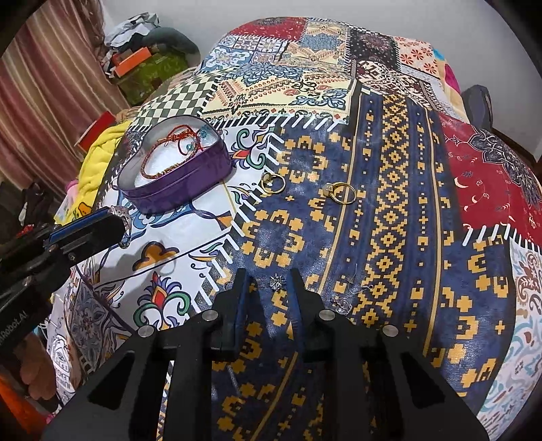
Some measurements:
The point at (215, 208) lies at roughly 15.5 cm from the camera.
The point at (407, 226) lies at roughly 11.5 cm from the camera.
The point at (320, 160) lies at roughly 15.7 cm from the camera.
